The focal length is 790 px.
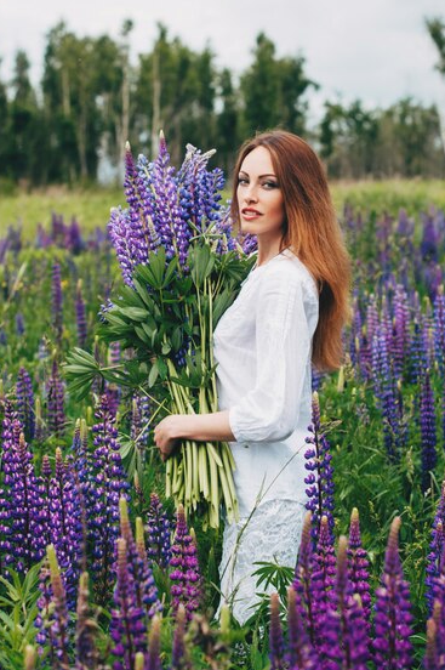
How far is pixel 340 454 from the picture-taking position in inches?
169

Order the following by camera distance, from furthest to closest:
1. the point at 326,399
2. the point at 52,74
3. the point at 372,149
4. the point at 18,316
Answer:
the point at 372,149 → the point at 52,74 → the point at 18,316 → the point at 326,399

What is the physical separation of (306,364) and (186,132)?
57227 mm

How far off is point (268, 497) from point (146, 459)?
162 cm

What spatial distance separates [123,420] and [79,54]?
4840 cm

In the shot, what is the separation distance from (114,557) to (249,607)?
0.54 m

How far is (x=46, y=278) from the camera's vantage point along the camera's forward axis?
911 centimetres

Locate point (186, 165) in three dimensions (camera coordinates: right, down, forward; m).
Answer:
(-0.14, -0.67, 3.15)

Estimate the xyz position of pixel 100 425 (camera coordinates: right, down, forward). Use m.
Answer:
(-0.47, 0.35, 3.05)

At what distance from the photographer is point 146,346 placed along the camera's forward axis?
309 cm

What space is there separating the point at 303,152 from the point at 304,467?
4.07 ft

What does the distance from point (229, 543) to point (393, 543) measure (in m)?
1.26

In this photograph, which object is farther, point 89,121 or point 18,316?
point 89,121

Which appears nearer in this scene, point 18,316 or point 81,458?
point 81,458

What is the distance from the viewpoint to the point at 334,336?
3328 mm

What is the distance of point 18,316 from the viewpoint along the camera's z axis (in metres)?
6.80

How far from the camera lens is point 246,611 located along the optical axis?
9.44ft

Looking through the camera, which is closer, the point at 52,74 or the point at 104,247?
the point at 104,247

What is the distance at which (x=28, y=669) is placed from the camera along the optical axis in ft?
5.43

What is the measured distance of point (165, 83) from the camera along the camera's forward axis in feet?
160

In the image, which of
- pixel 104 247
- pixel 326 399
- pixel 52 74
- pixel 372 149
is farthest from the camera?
pixel 372 149

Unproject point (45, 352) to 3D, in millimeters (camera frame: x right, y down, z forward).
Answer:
(-1321, 131, 5925)

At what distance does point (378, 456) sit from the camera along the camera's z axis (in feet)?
14.3
